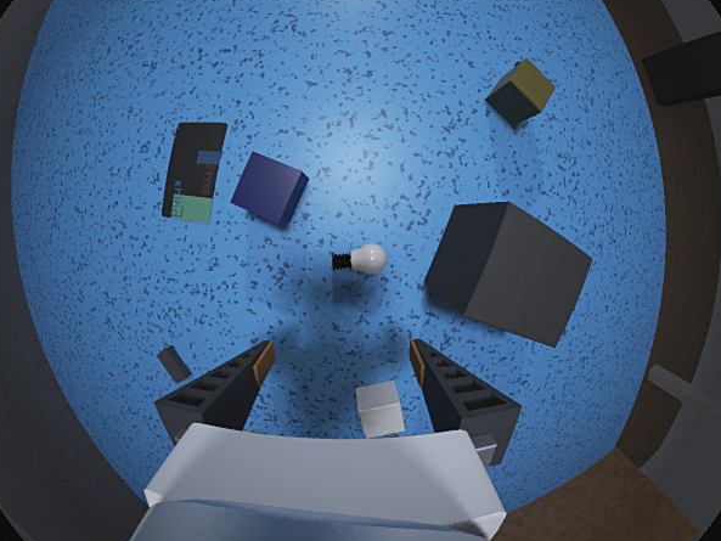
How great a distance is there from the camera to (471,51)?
0.584ft

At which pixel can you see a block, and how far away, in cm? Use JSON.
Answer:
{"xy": [270, 189], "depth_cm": 16.2}

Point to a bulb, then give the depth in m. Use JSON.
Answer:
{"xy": [361, 259], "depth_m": 0.191}

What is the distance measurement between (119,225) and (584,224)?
0.48 meters

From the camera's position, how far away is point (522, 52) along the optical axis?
178 mm

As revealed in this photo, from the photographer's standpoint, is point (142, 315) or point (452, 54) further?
point (142, 315)

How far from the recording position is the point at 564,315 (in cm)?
14.4

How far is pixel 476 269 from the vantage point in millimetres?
143

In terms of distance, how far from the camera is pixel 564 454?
0.30 m

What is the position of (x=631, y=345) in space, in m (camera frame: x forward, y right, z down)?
(0.261, 0.423, 0.122)

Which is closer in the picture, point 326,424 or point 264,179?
point 264,179

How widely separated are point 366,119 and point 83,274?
349 millimetres

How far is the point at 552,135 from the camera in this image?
0.646 feet

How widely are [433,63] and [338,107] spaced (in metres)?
0.10

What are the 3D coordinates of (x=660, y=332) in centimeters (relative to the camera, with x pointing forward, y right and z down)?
(114.2, 235.7, 51.2)

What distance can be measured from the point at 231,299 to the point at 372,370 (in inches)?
5.42

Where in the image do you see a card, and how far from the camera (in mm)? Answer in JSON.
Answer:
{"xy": [193, 170], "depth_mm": 188}

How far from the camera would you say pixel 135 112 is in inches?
6.69

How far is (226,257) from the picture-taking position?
20.5cm

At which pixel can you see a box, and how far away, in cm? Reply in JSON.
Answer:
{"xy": [508, 270], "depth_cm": 13.5}

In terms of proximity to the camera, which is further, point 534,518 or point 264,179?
point 534,518
